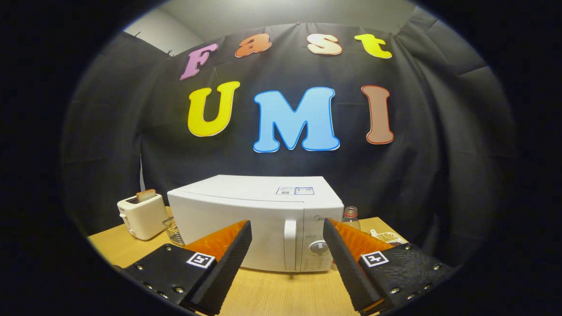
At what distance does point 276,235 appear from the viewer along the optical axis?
0.259m

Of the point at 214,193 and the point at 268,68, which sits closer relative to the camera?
the point at 214,193

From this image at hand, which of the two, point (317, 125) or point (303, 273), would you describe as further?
point (317, 125)

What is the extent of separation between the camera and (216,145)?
2.235ft

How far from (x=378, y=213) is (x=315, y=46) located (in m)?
0.977

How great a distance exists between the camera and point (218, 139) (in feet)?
2.229

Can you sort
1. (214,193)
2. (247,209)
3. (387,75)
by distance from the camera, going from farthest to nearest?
1. (387,75)
2. (214,193)
3. (247,209)

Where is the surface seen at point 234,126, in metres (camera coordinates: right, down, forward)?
(-0.209, -0.159, 0.667)

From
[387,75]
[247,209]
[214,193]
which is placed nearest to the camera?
[247,209]

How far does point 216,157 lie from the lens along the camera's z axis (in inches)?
26.86

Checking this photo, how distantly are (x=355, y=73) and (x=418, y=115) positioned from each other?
37.0 centimetres

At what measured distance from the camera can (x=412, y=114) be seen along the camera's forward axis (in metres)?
0.493

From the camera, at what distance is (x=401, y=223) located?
514mm

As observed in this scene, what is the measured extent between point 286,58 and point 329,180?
68.5cm

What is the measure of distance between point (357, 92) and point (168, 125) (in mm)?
991

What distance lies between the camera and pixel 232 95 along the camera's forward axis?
670 millimetres

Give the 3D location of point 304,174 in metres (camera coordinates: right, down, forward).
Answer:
(0.093, 0.074, 0.612)

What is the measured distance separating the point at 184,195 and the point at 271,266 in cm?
26.8

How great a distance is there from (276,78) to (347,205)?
706 millimetres

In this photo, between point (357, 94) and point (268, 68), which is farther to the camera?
point (268, 68)

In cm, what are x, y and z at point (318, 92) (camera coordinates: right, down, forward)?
(15.0, -31.1, 58.5)

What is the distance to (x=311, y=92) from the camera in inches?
23.26

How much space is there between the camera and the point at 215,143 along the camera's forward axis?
68.1 centimetres
